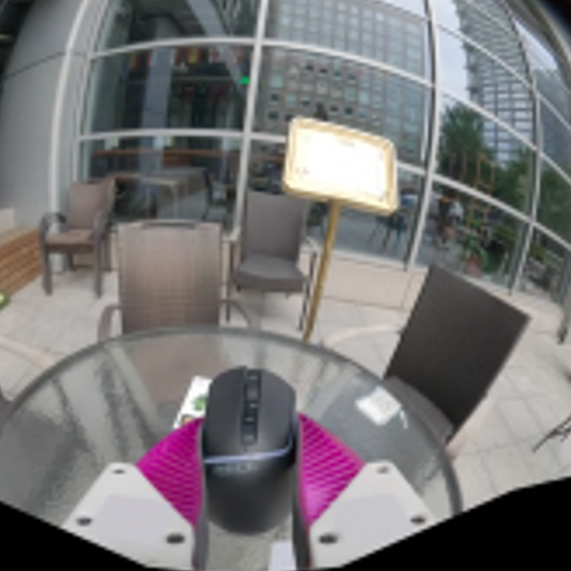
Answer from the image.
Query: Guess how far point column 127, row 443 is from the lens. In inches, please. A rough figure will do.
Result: approx. 16 in
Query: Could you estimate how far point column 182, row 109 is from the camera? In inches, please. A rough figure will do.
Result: approx. 96 in
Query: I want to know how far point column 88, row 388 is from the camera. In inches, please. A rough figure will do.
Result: approx. 20 in
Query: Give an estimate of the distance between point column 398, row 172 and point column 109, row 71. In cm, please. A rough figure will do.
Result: approx. 319 cm
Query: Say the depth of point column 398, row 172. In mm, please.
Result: approx. 2798 mm
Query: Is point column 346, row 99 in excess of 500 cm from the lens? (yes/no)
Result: no
